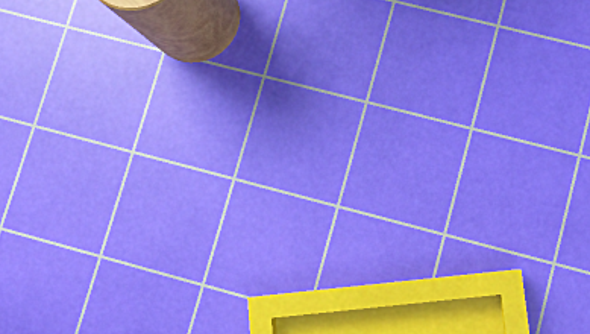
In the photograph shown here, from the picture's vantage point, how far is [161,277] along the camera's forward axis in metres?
0.290

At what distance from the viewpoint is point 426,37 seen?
0.933 feet

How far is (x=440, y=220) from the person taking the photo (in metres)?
0.275

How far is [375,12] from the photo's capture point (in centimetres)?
28.9

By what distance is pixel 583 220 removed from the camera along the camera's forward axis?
0.875 feet

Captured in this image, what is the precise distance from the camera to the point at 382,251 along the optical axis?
278 millimetres

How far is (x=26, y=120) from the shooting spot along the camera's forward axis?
307 millimetres
